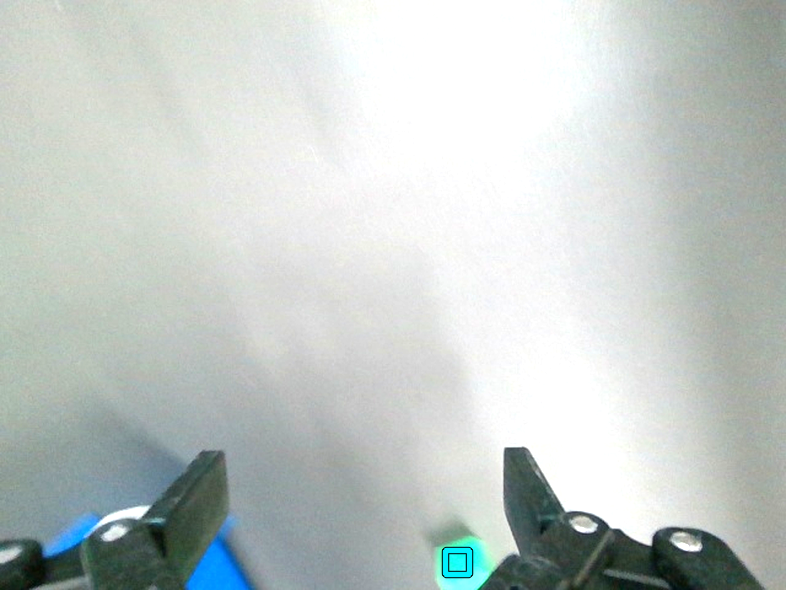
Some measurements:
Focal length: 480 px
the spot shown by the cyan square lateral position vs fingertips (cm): right: 6.1
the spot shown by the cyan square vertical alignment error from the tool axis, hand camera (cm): down: 17.6
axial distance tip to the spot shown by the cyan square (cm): 21.7
